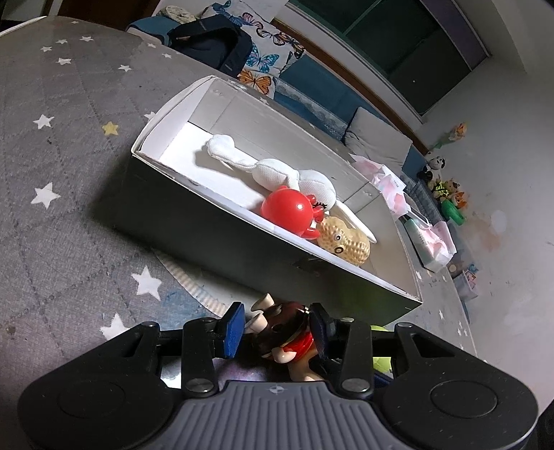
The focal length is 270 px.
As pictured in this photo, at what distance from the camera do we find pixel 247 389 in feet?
0.19

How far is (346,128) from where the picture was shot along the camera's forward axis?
1934 millimetres

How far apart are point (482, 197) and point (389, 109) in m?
1.21

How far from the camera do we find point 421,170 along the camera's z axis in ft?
7.50

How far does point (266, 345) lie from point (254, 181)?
0.637 feet

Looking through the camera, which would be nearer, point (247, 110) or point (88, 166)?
point (88, 166)

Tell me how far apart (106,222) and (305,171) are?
8.19 inches

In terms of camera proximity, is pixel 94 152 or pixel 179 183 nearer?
pixel 179 183

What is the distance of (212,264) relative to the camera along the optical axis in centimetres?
18.6

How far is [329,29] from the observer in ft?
6.46

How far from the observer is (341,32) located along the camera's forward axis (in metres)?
2.05

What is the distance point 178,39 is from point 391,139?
5.458ft

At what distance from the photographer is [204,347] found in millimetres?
78

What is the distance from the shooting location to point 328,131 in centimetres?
180.4

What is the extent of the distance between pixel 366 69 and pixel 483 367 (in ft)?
8.96

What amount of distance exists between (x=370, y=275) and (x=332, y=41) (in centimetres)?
246.7

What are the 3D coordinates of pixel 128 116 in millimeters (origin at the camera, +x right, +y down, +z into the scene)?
(-162, -122, 244)

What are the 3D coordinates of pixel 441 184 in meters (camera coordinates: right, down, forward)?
(1.555, -0.415, 2.167)

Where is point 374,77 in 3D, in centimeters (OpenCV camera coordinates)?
(94.7, -147.3, 221.2)

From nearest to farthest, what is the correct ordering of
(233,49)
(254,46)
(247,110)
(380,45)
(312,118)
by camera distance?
(247,110) → (233,49) → (254,46) → (312,118) → (380,45)

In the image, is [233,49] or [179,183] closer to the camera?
[179,183]

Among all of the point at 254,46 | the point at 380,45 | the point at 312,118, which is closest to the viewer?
the point at 254,46

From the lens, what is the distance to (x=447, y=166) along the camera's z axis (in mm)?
2230
